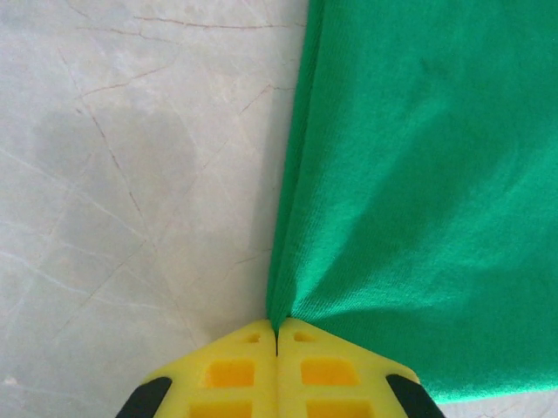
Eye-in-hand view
Operator: Distance, the pale counter at <131, 174> to the green t-shirt at <418, 174> in cm? Just the number.
Robot: 8.0
Operator: Distance, the spot at <452, 130> to the spot at <108, 298> in cm? Just the number.
Robot: 10.6
Operator: Distance, the spot at <275, 108> to the spot at <264, 112> in cm? Just the number.
Robot: 0.3
Operator: Distance, the spot at <247, 123> to the spot at <323, 55> in cm? Just the number.
Robot: 2.7
Operator: what depth is the pale counter at <131, 174> at
In cm, please. Just the number.
Robot: 7.7
Operator: What distance separates the green t-shirt at <418, 174> from the camera in cm? Just the number.
Robot: 10.2
Operator: How far off is the spot at <264, 112> from whoever took this picture in cm? Just the number.
Robot: 8.6
Operator: the spot at <275, 108> further than 20 centimetres from cam
Robot: Nope
